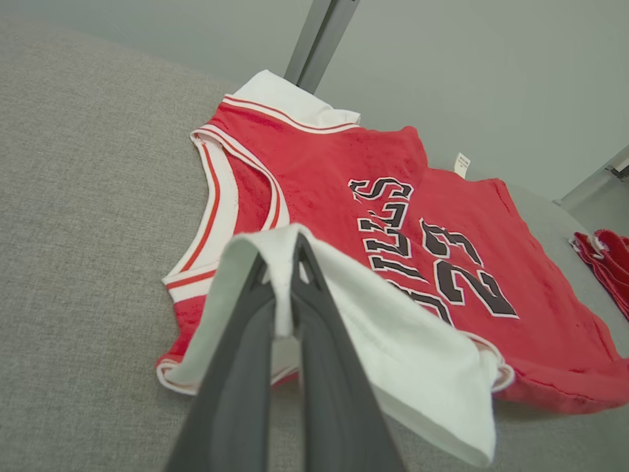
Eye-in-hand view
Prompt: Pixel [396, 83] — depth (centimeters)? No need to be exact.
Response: 72 cm

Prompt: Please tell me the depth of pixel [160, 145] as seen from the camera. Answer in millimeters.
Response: 237 mm

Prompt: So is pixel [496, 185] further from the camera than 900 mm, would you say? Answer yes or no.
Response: No

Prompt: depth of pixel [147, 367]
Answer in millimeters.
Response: 147 mm

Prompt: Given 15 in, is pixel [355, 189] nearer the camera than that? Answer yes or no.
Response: Yes

